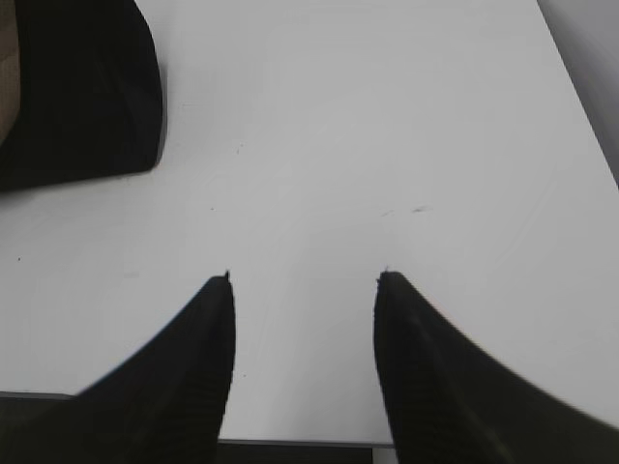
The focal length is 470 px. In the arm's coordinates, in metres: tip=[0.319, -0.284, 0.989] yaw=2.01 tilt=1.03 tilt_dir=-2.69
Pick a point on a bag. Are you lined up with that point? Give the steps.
Bag: pixel (82, 92)
Where the gripper would land, going straight down: (306, 448)
Offset right in the image ≈ -0.162 m
Offset up in the image ≈ 0.230 m
Image right, in the arm's axes = (cos(yaw), sin(yaw)) = (cos(2.01), sin(2.01)) = (-0.425, 0.905)
Image up, in the arm's axes = (-sin(yaw), cos(yaw)) = (-0.905, -0.425)
Move = offset right × image right + offset up × image up = -0.162 × (-0.425, 0.905) + 0.230 × (-0.905, -0.425) = (-0.139, -0.244) m
Target = tip + move = (0.319, -0.284) + (-0.139, -0.244) = (0.180, -0.528) m
Distance to move = √((-0.139)² + (-0.244)²) = 0.281 m
Lined up (within 0.02 m)? 0.281 ≥ 0.02, so no
